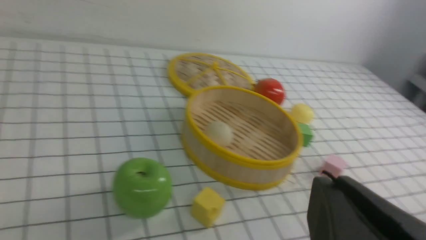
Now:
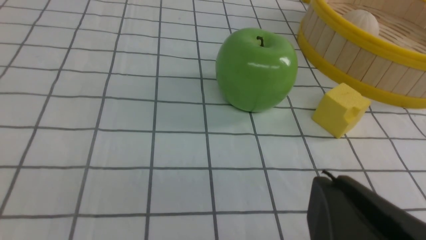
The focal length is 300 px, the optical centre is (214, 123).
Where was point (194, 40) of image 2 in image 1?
[96, 153]
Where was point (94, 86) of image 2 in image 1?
[15, 216]
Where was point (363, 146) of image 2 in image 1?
[226, 232]
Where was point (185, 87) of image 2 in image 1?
[90, 203]
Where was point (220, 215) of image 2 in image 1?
out of view
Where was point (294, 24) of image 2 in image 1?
[179, 123]
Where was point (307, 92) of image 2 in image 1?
[187, 189]
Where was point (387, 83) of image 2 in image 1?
[240, 176]
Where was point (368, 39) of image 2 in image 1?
[222, 151]
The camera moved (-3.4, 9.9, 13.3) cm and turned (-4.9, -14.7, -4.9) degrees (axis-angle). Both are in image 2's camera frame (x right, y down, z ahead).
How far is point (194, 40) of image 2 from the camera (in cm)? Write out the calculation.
In image 1: (96, 153)
Lens distortion: small
Corrected for the turn = (96, 153) rotated by (4.9, 14.7, 4.9) degrees = (178, 120)
Disparity in y = 120 - 40 = 80 px
Pixels from centre = 120 - 123 = -3 px
Depth = (focal length · move down - pixels from centre · move ahead) / disparity = (300 · 9.9 - (-3) · 13.3) / 80 = (2970 - (-39.9)) / 80 = 3009.9 / 80 = 37.6 cm
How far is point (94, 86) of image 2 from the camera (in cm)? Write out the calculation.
In image 1: (15, 216)
Lens distortion: small
Corrected for the turn = (15, 216) rotated by (4.9, 14.7, 4.9) degrees = (109, 167)
Disparity in y = 167 - 86 = 81 px
Pixels from centre = 167 - 123 = 44 px
Depth = (focal length · move down - pixels from centre · move ahead) / disparity = (300 · 9.9 - 44 · 13.3) / 81 = (2970 - 585.2) / 81 = 2384.8 / 81 = 29.4 cm
